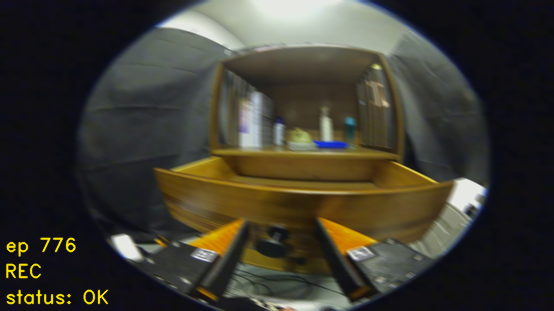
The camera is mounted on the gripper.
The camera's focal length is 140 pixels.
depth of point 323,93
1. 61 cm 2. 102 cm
1. 61 cm
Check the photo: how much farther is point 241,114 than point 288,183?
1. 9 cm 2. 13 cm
1. 9 cm
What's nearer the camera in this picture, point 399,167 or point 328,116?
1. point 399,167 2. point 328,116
1. point 399,167
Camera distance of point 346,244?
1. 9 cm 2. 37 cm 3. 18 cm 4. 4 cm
1. 9 cm
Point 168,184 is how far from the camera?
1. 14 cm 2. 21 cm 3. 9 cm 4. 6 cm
2. 21 cm
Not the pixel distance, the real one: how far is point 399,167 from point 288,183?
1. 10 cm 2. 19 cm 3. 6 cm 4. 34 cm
4. 34 cm
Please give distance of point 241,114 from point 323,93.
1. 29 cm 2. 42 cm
2. 42 cm
